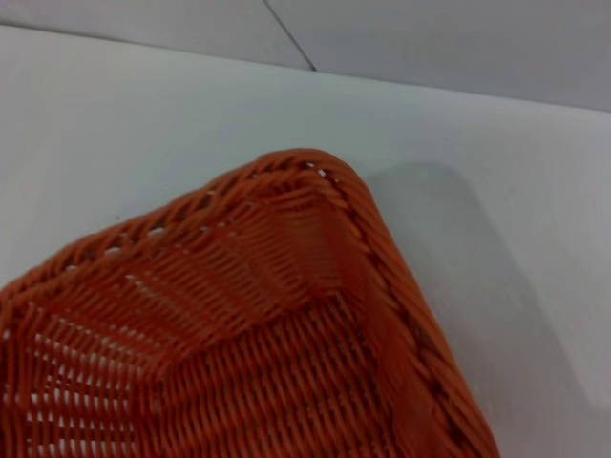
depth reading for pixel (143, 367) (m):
0.33
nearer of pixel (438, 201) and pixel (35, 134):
pixel (438, 201)
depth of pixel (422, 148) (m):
0.33
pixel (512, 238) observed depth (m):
0.29
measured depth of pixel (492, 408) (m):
0.27
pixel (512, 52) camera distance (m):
0.27
